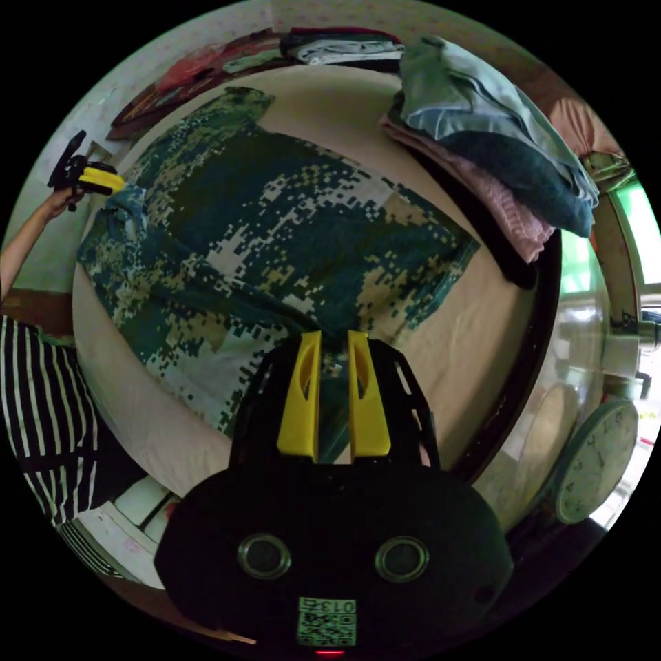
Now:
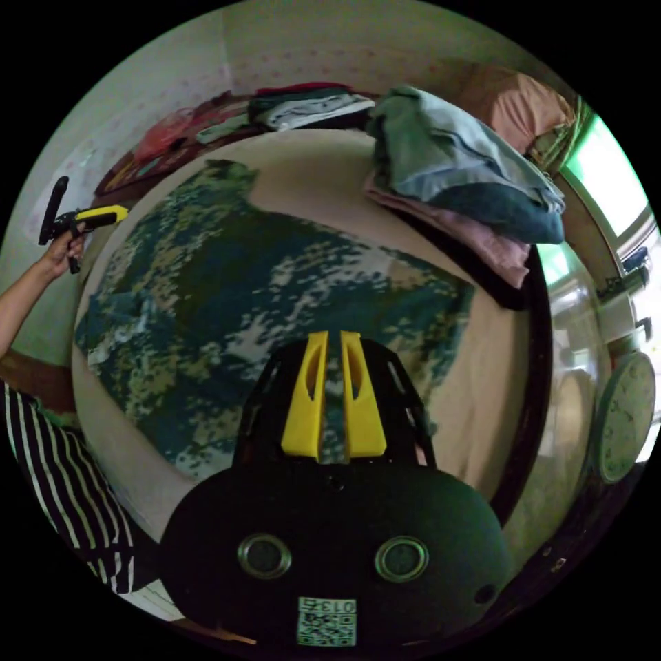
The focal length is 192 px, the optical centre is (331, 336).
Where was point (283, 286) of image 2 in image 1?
[271, 201]
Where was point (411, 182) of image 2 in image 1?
[421, 115]
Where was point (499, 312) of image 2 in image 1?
[501, 282]
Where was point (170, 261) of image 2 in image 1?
[172, 178]
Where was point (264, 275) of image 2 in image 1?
[256, 191]
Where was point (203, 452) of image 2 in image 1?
[172, 354]
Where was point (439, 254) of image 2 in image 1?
[448, 201]
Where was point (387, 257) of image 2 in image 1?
[388, 189]
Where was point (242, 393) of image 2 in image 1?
[213, 300]
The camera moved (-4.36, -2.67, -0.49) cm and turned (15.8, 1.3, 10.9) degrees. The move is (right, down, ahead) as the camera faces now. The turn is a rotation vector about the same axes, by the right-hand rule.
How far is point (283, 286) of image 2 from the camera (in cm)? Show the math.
Match in image 1: (271, 201)
Lens distortion: too large to triangulate
Estimated depth ≈ 24.4 cm
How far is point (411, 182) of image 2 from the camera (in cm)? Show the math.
Match in image 1: (421, 115)
Lens distortion: too large to triangulate
Estimated depth ≈ 17.2 cm
